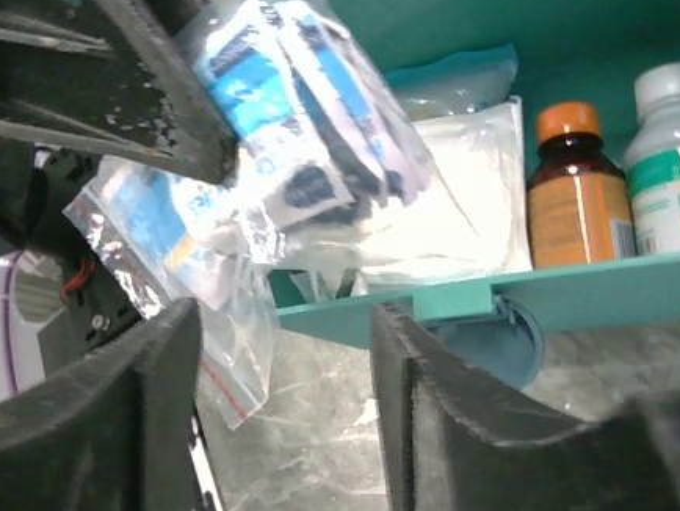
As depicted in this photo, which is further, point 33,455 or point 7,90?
point 7,90

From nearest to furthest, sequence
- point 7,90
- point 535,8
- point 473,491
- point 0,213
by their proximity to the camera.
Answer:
point 473,491, point 7,90, point 535,8, point 0,213

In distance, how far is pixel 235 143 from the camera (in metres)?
0.130

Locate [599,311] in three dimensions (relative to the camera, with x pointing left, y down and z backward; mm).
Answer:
(-99, 21, -242)

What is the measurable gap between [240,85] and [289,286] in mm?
161

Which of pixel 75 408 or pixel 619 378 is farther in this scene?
pixel 619 378

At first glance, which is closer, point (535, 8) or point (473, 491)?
point (473, 491)

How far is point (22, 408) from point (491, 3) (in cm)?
28.0

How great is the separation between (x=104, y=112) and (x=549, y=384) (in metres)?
0.251

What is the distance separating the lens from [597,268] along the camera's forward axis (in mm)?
188

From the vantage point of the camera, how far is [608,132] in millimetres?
317

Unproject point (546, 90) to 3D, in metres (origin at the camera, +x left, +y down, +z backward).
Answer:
(-0.112, -0.090, -0.338)

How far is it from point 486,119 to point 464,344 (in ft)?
0.444

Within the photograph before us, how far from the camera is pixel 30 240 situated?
42.0 centimetres

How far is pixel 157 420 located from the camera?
0.325 feet

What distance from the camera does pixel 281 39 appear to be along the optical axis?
0.424 feet

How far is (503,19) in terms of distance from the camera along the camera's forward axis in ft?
1.002

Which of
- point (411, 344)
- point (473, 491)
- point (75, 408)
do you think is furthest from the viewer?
point (411, 344)

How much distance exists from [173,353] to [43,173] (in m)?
0.376

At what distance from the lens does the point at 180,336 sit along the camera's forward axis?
0.121 meters

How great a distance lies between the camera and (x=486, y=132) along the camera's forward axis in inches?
11.92

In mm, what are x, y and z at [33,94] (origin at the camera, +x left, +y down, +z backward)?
(68, -36, -131)

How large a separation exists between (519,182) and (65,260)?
1.116 ft
